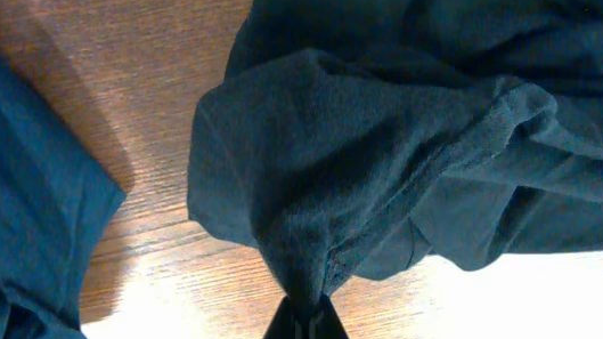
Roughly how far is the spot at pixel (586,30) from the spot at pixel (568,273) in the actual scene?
13.3 cm.
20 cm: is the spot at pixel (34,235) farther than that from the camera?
No.
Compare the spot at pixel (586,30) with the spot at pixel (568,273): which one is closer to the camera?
The spot at pixel (586,30).
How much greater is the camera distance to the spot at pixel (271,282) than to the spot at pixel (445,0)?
3.4 cm.
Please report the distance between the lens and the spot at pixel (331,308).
8.2 cm.
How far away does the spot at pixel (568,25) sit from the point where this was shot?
16.8 cm.
